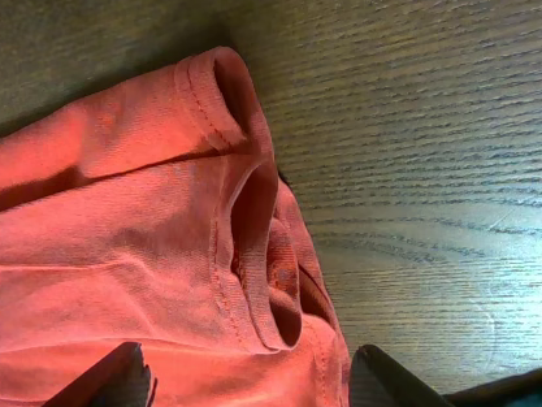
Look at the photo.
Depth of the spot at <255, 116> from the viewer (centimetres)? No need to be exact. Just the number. 14
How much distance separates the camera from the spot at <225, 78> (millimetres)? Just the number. 129
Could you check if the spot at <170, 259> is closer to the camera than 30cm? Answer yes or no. yes
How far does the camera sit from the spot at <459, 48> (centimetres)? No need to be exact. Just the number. 12
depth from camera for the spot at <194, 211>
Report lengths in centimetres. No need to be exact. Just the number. 14
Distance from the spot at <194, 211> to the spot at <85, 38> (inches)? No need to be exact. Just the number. 3
